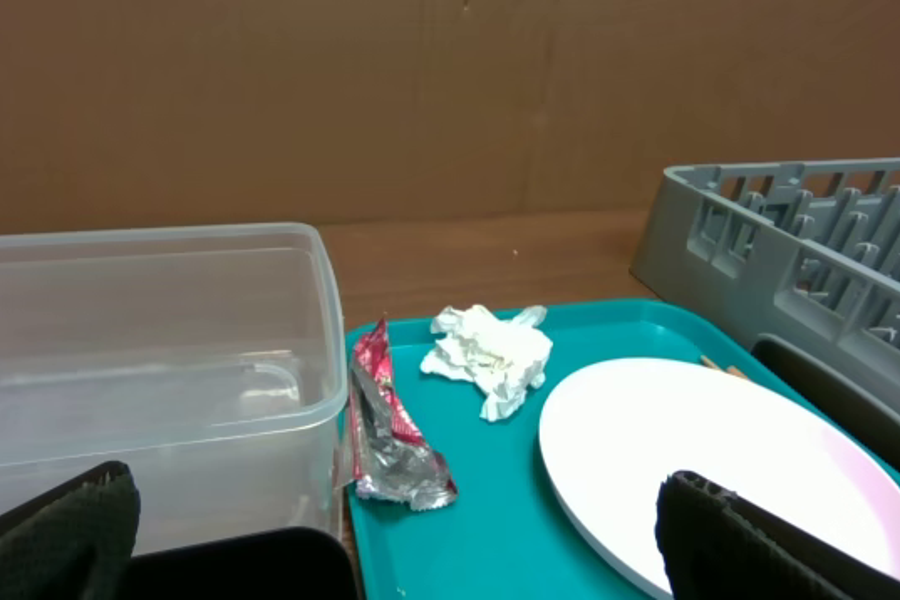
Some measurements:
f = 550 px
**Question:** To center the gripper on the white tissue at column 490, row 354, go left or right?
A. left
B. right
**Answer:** B.

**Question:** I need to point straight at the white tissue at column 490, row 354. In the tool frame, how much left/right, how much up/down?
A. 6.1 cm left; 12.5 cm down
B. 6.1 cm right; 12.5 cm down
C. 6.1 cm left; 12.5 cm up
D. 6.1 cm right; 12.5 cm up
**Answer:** B.

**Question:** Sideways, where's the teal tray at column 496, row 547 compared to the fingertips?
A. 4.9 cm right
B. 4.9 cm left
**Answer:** A.

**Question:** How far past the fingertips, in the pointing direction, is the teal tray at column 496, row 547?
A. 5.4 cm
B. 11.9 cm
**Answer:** B.

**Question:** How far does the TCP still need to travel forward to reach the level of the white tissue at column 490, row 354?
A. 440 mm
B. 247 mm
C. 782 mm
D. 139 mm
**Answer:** B.

